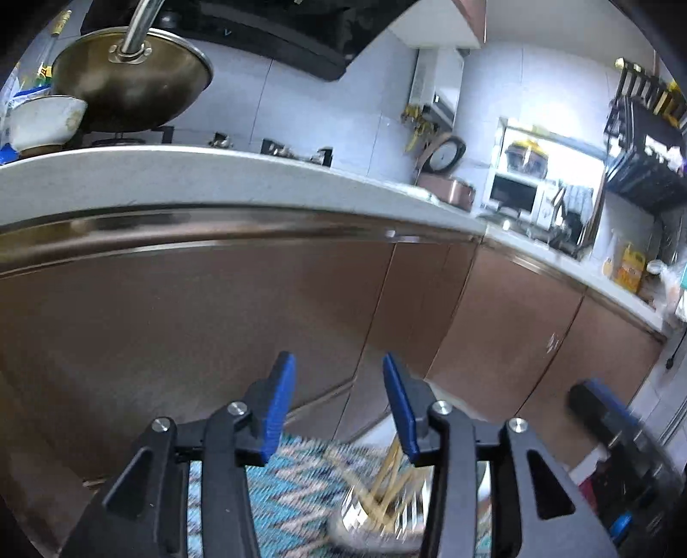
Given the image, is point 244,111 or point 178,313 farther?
point 244,111

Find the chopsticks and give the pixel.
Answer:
(387, 481)

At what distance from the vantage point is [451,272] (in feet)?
2.393

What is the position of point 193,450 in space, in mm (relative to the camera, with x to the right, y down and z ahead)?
(-47, 52, 64)

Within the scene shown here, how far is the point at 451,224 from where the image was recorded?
56.8cm

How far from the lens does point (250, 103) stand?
0.625m

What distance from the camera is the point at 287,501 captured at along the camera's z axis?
23.2cm

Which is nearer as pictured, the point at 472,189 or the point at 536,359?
the point at 536,359

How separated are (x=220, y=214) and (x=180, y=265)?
57 mm

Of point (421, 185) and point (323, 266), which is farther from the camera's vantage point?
point (421, 185)

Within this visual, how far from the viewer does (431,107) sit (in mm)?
1008

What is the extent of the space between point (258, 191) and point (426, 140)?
4.580 feet

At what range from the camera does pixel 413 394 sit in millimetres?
91

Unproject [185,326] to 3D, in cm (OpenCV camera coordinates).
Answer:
(-15.1, 3.6, 22.4)

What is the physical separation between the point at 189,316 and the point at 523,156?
158.3 centimetres

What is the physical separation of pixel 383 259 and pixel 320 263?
0.138 metres

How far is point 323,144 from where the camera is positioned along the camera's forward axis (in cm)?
88.1

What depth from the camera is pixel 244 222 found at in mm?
228
